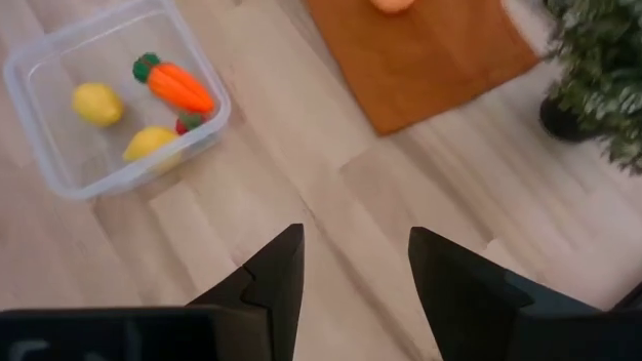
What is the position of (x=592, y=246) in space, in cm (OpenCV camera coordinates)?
(27.9, 6.8, 33.9)

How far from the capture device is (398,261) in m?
0.333

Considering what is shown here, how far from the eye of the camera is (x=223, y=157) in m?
0.360

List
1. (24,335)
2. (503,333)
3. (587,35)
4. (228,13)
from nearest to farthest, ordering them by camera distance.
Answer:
(24,335)
(503,333)
(587,35)
(228,13)

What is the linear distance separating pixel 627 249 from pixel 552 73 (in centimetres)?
21.0

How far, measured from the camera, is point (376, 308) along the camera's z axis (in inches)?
12.65

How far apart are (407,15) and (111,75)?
356 mm

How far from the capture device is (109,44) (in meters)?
0.395

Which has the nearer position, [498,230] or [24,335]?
[24,335]

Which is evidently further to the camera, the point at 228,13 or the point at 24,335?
the point at 228,13

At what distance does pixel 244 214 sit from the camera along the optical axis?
13.54 inches

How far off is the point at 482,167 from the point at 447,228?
79 millimetres

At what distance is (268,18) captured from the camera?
409 mm

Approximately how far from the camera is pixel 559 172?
36.0cm

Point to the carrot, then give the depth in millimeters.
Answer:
(175,85), 341 millimeters

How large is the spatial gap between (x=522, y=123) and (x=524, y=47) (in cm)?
10.0

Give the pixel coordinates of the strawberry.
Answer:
(184, 125)

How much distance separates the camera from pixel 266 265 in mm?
76

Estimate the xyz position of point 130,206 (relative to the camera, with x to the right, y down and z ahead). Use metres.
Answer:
(-0.198, 0.027, 0.345)
